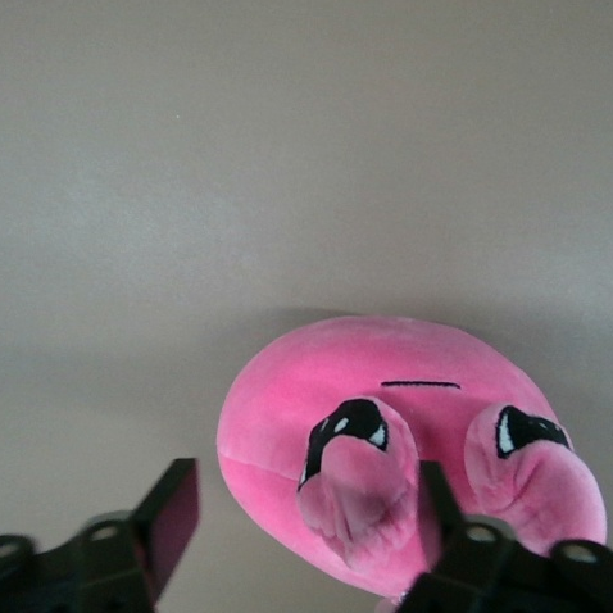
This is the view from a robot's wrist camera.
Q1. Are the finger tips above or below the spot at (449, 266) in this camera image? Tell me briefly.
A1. In the camera image, the finger tips are below the spot at (449, 266).

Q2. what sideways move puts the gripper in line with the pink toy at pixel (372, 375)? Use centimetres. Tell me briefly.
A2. Roughly 2.5 cm right for the pink toy at pixel (372, 375).

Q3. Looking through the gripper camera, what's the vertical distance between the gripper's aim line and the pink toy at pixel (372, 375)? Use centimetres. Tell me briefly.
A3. The pink toy at pixel (372, 375) is 2.9 cm up.

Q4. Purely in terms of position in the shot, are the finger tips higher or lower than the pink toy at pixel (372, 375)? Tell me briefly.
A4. In the shot, the finger tips appear lower than the pink toy at pixel (372, 375).

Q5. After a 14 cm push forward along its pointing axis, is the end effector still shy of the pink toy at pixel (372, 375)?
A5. No.

